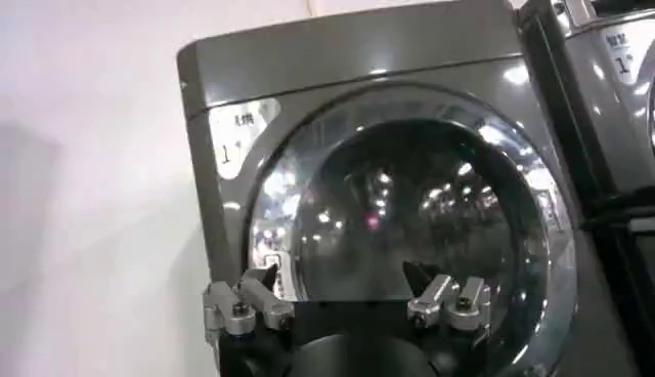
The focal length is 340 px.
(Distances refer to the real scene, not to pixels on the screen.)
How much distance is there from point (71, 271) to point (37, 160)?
1.391 feet

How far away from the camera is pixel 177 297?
46.03 inches

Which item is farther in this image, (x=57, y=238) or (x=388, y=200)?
(x=57, y=238)

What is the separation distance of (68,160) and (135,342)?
2.272 feet

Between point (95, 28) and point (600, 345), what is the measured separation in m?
1.805

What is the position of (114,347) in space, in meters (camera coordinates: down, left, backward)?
(0.528, 0.703, -1.115)

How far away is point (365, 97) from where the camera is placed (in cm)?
56.3

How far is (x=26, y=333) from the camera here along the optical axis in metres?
1.101

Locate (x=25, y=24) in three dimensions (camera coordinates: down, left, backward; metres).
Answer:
(-0.630, 1.148, -1.289)

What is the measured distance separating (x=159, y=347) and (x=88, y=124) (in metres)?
0.846

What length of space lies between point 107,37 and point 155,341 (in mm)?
1159

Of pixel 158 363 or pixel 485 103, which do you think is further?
pixel 158 363

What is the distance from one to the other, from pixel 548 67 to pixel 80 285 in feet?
4.946

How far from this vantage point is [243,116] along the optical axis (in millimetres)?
551

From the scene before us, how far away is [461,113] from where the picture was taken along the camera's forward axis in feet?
1.887

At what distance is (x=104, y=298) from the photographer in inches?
44.96

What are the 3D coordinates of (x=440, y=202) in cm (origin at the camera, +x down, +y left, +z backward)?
(2.4, -20.6, -60.1)

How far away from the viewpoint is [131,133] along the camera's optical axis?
1.256 metres

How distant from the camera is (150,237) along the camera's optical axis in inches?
47.11

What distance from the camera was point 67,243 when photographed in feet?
3.816

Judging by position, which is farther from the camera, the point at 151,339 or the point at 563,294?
the point at 151,339
